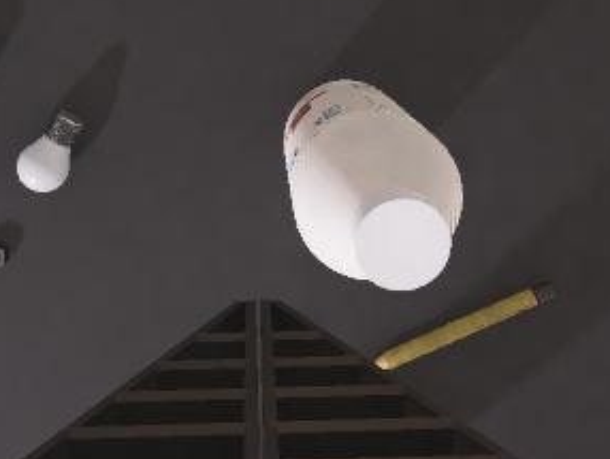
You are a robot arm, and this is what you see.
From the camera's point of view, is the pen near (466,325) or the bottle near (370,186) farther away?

pen

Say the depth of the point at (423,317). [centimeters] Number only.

42.1

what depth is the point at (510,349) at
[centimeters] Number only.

43.0

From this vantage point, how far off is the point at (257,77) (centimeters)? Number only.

37.3

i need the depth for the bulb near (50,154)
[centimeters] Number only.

35.7

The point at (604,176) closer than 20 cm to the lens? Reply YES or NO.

NO

